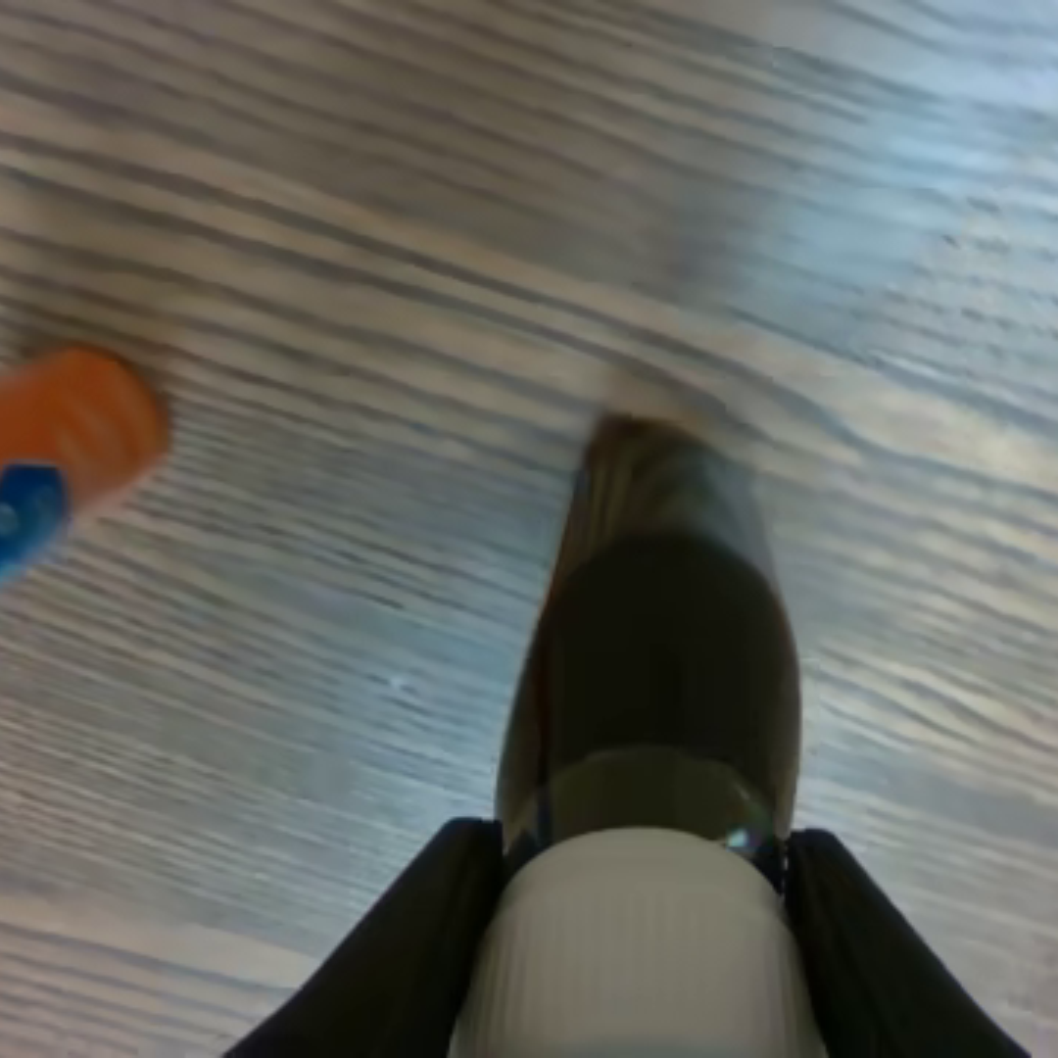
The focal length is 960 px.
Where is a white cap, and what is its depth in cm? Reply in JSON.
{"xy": [636, 965], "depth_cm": 6.5}
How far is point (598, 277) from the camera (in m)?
0.153
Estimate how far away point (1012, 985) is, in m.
0.203
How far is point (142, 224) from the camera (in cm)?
15.4
